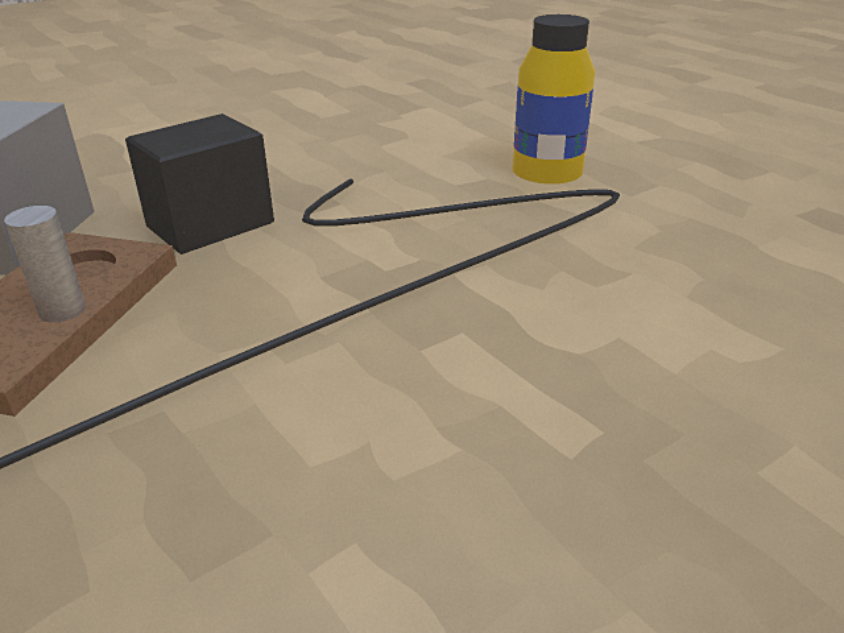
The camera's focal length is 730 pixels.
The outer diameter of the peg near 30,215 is 0.02 meters.
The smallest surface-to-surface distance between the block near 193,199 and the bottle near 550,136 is 0.15 meters.
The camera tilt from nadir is 56 deg.
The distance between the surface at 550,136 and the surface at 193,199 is 0.20 meters.
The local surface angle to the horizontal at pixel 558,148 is 90 deg.
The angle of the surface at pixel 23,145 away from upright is 0 deg.
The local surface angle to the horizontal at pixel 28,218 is 1 deg.
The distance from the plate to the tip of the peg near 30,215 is 0.04 meters.
